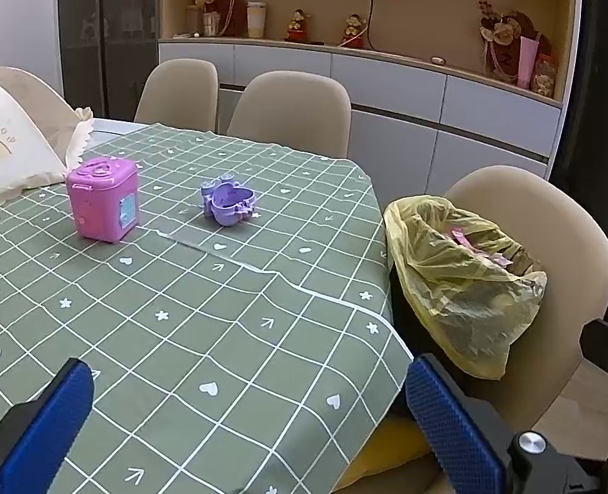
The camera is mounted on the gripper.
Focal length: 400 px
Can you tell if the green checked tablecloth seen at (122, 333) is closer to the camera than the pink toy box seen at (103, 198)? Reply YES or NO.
YES
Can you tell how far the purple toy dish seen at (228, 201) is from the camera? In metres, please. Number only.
0.56
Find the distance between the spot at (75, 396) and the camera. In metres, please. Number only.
0.09
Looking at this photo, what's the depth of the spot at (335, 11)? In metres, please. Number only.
1.49
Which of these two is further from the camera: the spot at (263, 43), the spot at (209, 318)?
spot at (263, 43)
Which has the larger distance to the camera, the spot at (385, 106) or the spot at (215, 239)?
spot at (385, 106)
